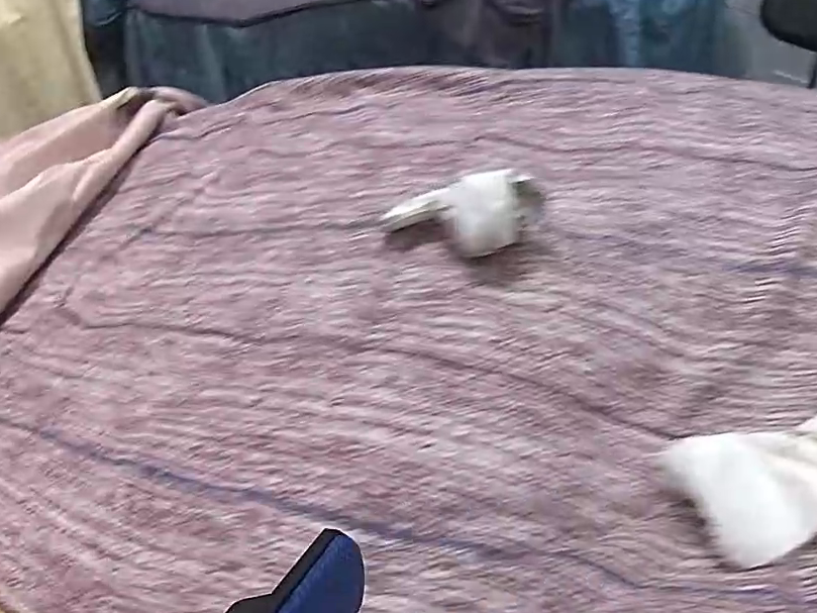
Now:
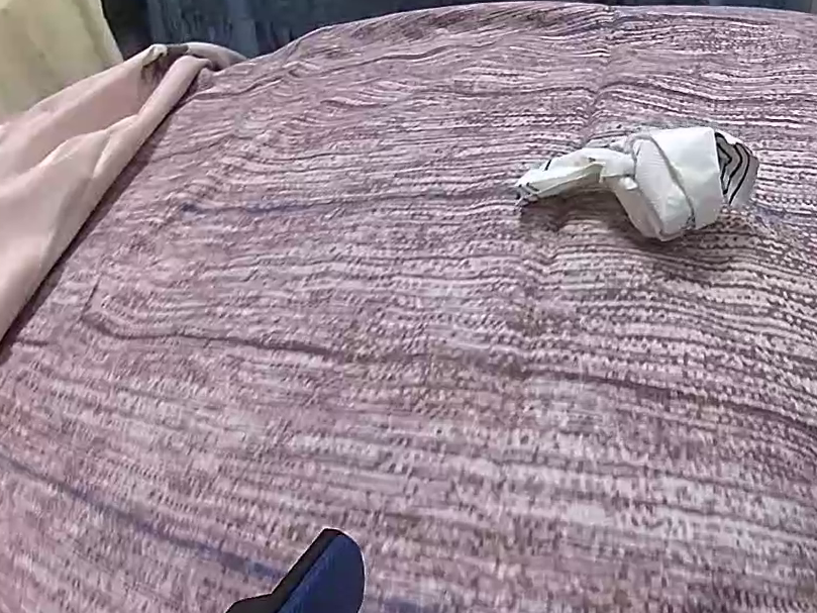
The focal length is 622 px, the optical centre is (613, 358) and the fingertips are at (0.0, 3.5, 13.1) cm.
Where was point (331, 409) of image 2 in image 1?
[231, 372]
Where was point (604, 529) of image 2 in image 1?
[388, 446]
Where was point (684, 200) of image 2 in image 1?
[486, 226]
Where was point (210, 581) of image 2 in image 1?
[133, 484]
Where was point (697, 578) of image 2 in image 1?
[449, 484]
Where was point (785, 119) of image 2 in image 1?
[612, 163]
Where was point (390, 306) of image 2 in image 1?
[282, 304]
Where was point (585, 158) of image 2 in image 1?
[432, 196]
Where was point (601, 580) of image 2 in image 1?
[380, 478]
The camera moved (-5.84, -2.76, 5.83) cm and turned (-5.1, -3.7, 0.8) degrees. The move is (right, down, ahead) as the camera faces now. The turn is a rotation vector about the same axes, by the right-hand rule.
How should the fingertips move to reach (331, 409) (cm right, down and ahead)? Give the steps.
In image 1: (231, 372)
Lens distortion: significant, but it mostly cancels in the depth
Corrected for the turn = (231, 372) rotated by (5.1, 3.7, -0.8) degrees = (284, 322)
Parallax in y = 322 - 409 = -87 px
Pixels from centre = 322 - 358 = -36 px
Depth = (focal length · move down - pixels from centre · move ahead) / parallax = (622 · (-2.76) - (-36) · 5.83) / (-87) = (-1716.72 - (-209.88)) / (-87) = -1506.84 / (-87) = 17.3 cm
Right of the camera ≈ -8.5 cm
Down from the camera ≈ 1.6 cm
Offset = (right, down, depth) - fingertips = (-8.5, 1.6, 17.3) - (0.0, 3.5, 13.1) = (-8.5, -1.9, 4.2) cm
Between the fingers? no
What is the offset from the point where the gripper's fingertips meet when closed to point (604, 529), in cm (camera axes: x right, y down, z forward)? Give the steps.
In image 1: (388, 446)
Lens distortion: too large to triangulate
Depth by eye ≈ 14.3 cm
Right of the camera = (x - centre x) · depth / focal length = (604 - 613) · 14.3 / 622 = -0.2 cm
Down from the camera = (y - centre y) · depth / focal length = (529 - 358) · 14.3 / 622 = 3.9 cm
Offset = (right, down, depth) - fingertips = (-0.2, 3.9, 14.3) - (0.0, 3.5, 13.1) = (-0.2, 0.4, 1.2) cm
Between the fingers? maybe
